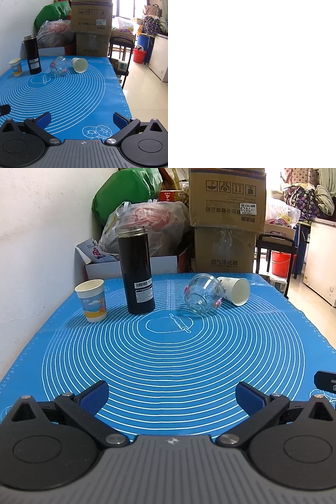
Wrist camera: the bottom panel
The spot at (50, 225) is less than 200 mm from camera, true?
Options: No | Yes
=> No
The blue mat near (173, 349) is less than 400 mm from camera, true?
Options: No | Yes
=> Yes
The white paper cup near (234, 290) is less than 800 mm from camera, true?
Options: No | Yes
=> Yes
